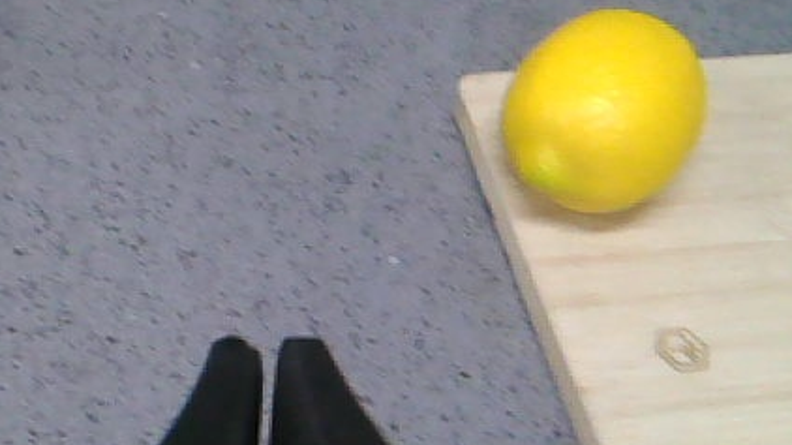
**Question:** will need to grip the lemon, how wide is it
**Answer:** 6.5 cm

